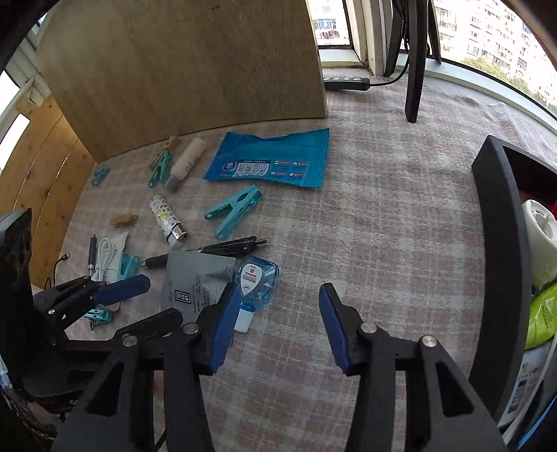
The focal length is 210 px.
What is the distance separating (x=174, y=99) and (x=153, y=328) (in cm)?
26.1

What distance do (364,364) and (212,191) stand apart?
196 millimetres

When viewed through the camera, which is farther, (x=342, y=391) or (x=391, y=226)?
(x=391, y=226)

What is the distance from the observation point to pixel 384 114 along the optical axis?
18.7 centimetres

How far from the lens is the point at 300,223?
167 mm

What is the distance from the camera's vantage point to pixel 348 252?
0.487ft

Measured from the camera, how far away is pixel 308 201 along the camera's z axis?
17.2 centimetres

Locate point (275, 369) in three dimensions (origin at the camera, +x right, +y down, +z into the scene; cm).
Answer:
(-0.3, 9.8, 13.0)

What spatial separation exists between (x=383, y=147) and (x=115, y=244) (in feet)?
1.062

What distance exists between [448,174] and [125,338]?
0.250m

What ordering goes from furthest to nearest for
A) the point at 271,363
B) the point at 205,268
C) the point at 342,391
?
1. the point at 205,268
2. the point at 271,363
3. the point at 342,391

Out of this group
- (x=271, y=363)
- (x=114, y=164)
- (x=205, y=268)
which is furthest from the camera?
(x=114, y=164)

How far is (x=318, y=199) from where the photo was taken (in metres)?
0.171

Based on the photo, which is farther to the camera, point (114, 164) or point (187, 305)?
point (114, 164)

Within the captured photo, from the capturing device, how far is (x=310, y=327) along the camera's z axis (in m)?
0.136

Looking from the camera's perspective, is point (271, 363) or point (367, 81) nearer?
point (271, 363)

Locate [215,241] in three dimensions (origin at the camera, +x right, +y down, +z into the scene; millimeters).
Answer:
(-56, 8, 183)

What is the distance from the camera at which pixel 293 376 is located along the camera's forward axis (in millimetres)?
125

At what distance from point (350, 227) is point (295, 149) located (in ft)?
0.297

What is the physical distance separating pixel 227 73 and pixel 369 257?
0.225 metres

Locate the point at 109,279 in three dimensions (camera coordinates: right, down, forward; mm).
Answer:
(-203, 57, 192)

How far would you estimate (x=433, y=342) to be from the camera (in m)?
0.061

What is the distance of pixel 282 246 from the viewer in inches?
6.45
